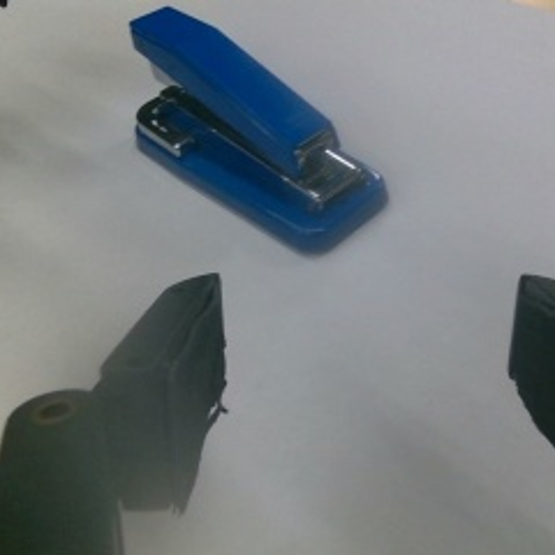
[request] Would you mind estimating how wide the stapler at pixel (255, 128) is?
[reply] 6.0 centimeters
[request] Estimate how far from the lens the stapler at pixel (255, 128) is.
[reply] 19.3 centimeters
